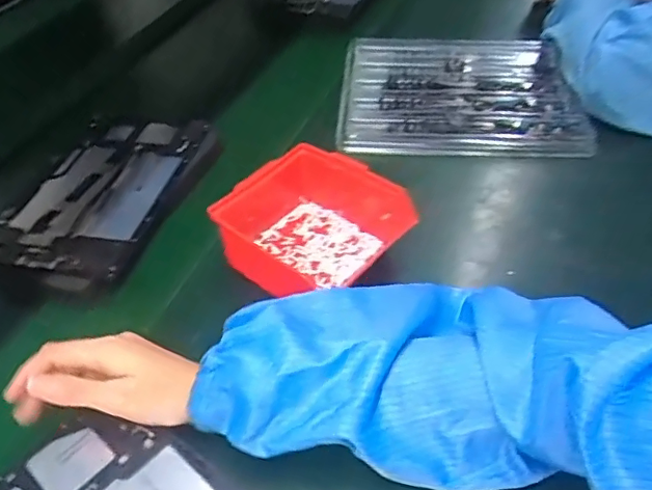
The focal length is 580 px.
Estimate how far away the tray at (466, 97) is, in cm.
69.7
